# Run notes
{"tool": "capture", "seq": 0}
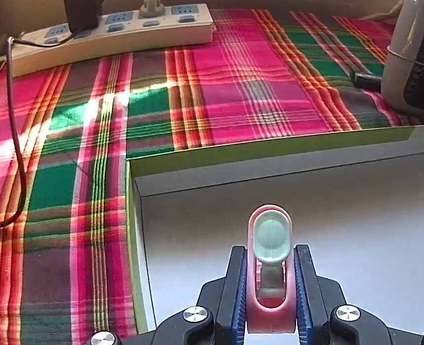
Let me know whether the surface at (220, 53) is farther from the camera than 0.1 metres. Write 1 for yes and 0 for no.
1
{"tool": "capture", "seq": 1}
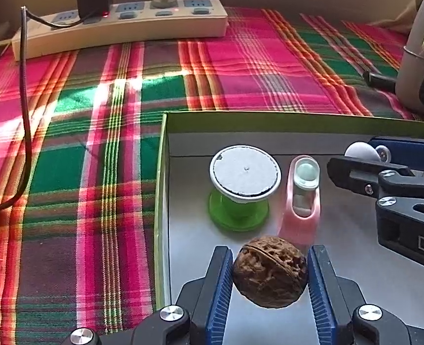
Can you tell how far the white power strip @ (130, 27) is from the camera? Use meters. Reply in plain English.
Its depth is about 0.295 metres.
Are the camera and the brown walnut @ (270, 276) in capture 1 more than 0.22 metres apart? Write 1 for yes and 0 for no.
0
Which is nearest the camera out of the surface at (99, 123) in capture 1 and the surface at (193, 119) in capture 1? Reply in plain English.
The surface at (193, 119) in capture 1 is closest.
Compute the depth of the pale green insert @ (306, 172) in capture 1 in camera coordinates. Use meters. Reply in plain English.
It's 0.157 metres away.
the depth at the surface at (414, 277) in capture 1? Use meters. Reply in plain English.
0.138 metres from the camera.
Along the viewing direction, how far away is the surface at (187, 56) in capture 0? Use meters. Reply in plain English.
I'd estimate 0.310 metres.
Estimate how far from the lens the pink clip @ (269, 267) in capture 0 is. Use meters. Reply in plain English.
The pink clip @ (269, 267) in capture 0 sits about 0.103 metres away.
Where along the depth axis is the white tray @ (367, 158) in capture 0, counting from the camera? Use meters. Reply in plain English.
0.208 metres or so.
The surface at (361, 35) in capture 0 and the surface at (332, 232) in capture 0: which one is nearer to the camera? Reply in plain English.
Looks like the surface at (332, 232) in capture 0.
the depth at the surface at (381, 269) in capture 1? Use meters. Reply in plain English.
It's 0.143 metres away.
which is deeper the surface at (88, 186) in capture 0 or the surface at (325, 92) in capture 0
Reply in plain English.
My answer is the surface at (325, 92) in capture 0.
